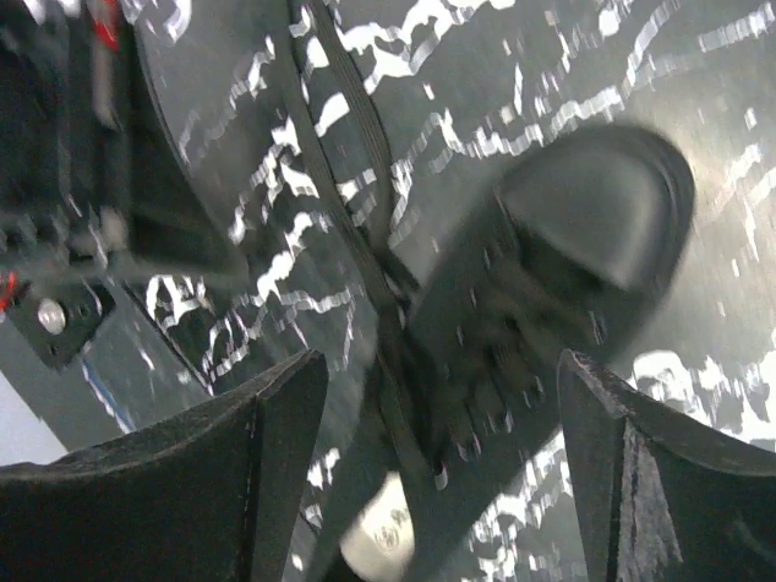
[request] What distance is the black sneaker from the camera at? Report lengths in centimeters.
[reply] 19.8 cm
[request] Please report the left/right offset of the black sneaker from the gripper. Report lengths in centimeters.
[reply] Right by 4.0 cm
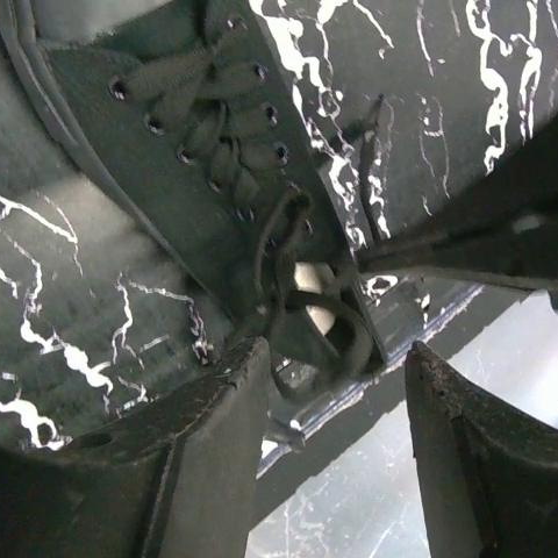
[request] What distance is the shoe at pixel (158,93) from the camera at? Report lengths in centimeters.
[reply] 17.4 cm
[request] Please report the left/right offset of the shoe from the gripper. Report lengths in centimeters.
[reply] Left by 6.2 cm
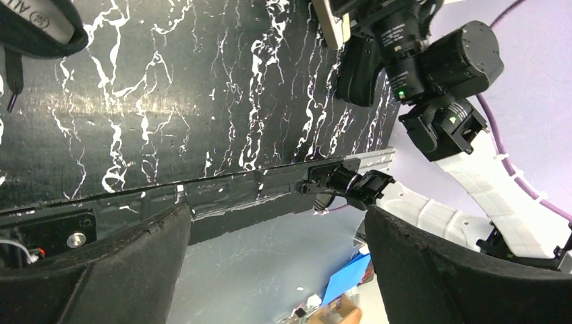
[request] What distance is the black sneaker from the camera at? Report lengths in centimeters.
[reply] 22.2 cm
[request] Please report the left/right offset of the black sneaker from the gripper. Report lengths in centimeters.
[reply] Left by 18.1 cm
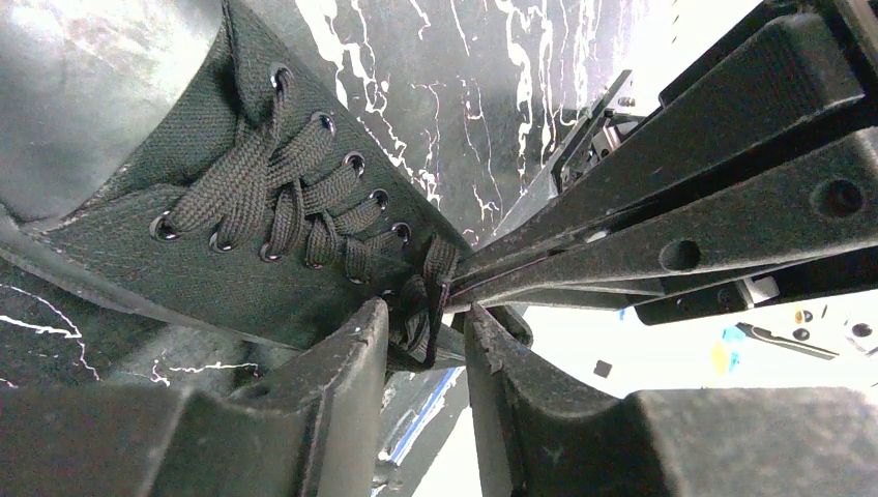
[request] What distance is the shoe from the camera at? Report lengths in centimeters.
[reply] 12.1 cm
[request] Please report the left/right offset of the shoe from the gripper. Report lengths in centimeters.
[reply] Left by 4.5 cm
